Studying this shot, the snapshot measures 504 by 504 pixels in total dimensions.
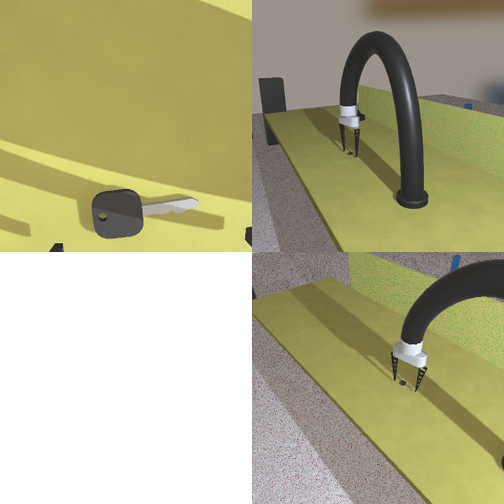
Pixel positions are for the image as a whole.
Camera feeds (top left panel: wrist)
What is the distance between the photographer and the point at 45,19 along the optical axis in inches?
5.13

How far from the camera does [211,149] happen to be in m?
0.14

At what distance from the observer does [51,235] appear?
14.0cm

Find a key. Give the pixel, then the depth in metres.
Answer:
(130, 211), 0.137 metres

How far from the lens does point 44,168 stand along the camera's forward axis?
5.39 inches

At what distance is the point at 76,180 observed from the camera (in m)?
0.14
